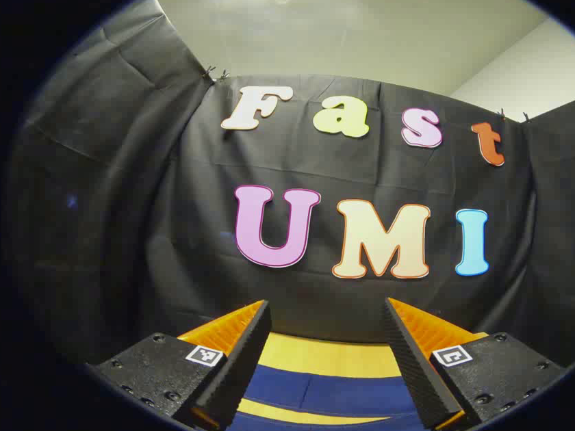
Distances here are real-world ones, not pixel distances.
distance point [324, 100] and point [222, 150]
471 mm
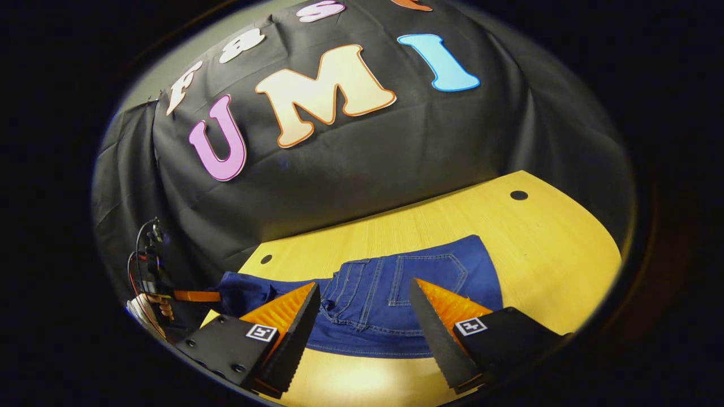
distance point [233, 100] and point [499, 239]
887 mm
